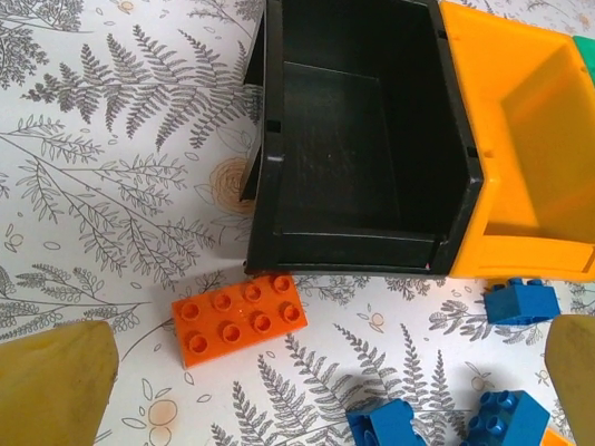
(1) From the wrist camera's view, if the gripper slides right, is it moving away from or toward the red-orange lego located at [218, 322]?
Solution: Away from
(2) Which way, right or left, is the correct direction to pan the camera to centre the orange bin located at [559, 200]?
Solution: Right
